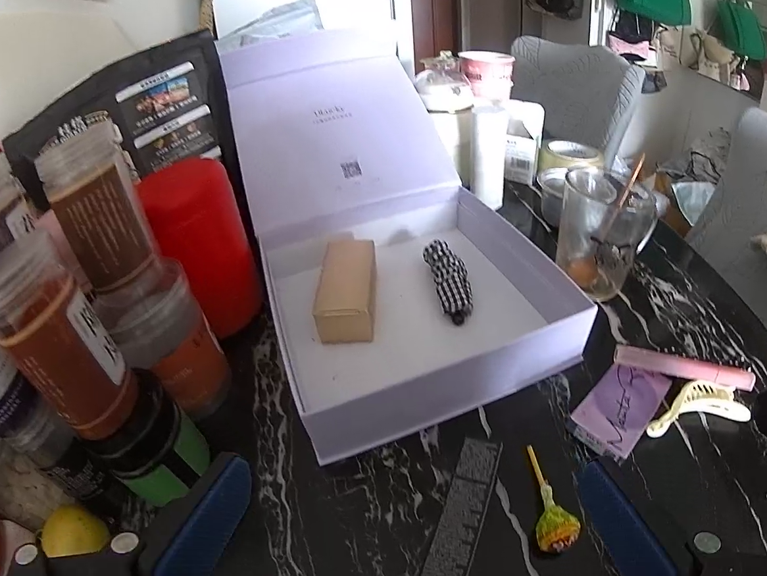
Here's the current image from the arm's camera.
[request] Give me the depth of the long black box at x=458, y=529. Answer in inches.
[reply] 8.3
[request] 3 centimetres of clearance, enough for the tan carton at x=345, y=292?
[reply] no
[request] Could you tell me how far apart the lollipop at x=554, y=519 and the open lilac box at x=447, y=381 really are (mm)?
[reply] 109
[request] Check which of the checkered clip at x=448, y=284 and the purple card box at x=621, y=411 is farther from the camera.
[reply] checkered clip
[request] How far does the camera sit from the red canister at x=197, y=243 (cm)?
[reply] 27.7
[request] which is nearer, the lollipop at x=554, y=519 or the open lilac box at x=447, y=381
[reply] lollipop
